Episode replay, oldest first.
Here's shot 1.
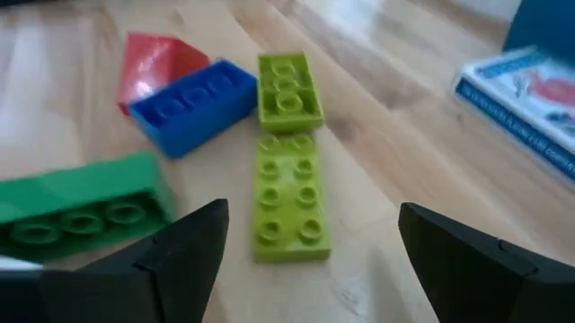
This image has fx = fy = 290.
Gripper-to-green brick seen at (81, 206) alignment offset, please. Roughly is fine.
That's 89 millimeters to the left and 1 millimeter up.

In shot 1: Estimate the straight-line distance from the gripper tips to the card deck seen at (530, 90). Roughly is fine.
Approximately 155 millimeters.

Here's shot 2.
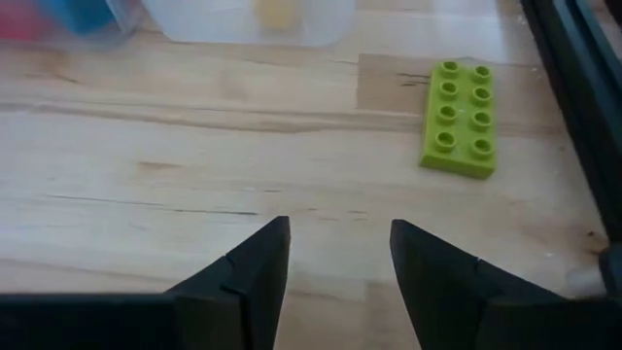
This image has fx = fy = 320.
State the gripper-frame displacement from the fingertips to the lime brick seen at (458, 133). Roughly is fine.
58 millimeters to the right, 22 millimeters up and 50 millimeters forward in the hand's frame.

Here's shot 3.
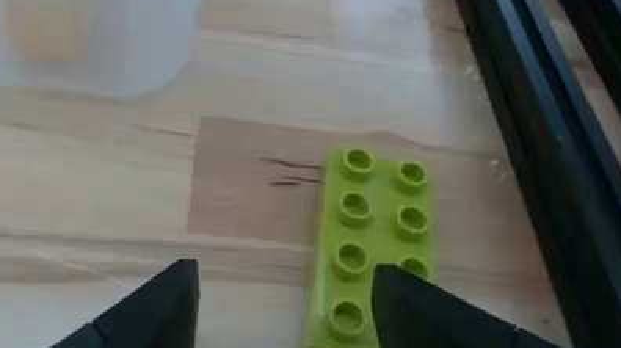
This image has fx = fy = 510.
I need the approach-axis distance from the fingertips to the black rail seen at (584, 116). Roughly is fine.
That'd be 58 millimeters.

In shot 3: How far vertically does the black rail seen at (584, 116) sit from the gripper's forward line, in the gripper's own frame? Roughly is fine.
23 millimeters up in the tool frame.

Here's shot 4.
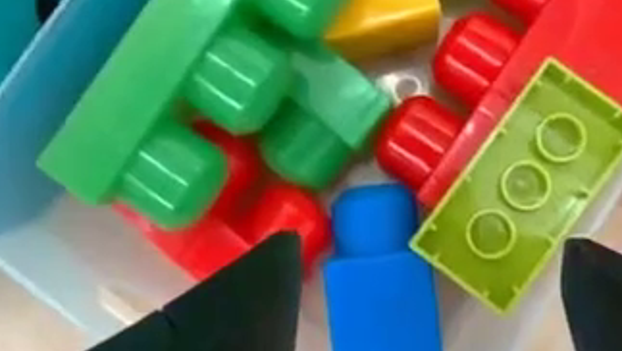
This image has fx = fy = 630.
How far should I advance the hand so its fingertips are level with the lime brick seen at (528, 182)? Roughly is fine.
Roughly 62 millimeters ahead of the tips.

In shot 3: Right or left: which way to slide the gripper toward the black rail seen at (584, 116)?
Looks like right.

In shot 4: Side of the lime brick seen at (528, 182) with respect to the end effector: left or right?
Confirmed: right.

